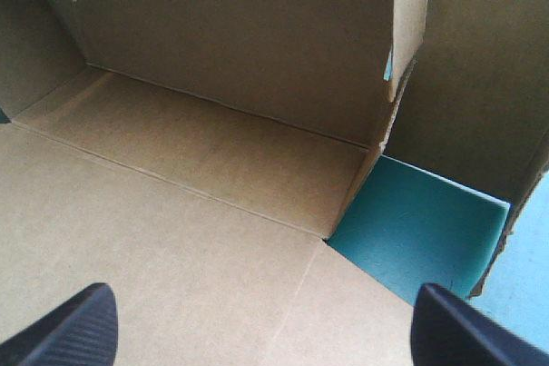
To get my fingers lined up with the smooth teal-green cover located at column 415, row 227, which way and how far do I move sideways? Round it. Answer: 10 cm right.
What forward advance puts the fingertips level with the smooth teal-green cover located at column 415, row 227? Round it. Answer: About 17 cm.
